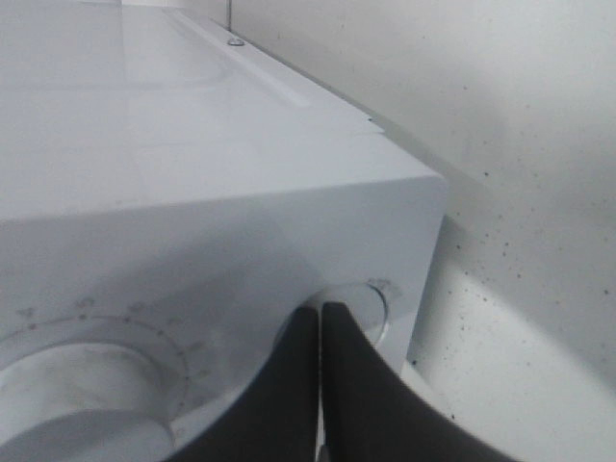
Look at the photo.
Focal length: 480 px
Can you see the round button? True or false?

True

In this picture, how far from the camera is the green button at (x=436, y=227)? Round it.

Not visible

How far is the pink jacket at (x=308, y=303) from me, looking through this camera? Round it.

Not found

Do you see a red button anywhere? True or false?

False

